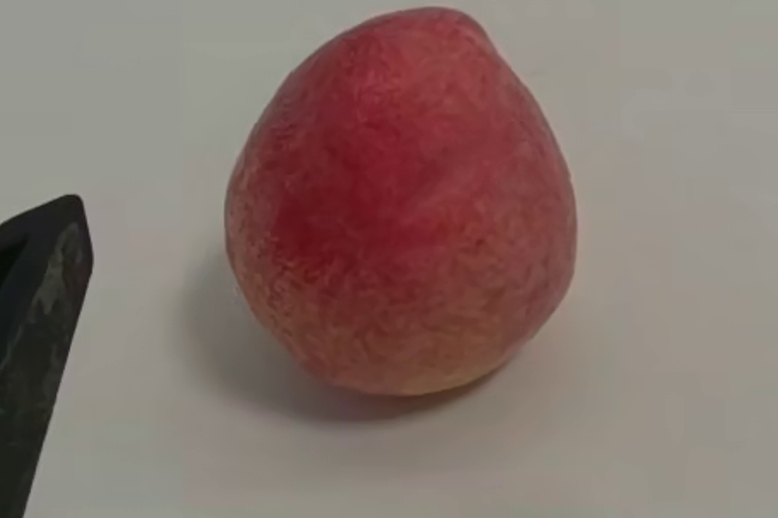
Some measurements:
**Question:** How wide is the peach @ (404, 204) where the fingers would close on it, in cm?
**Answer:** The peach @ (404, 204): about 7.0cm.

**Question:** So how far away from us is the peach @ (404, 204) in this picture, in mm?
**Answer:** Around 200mm.

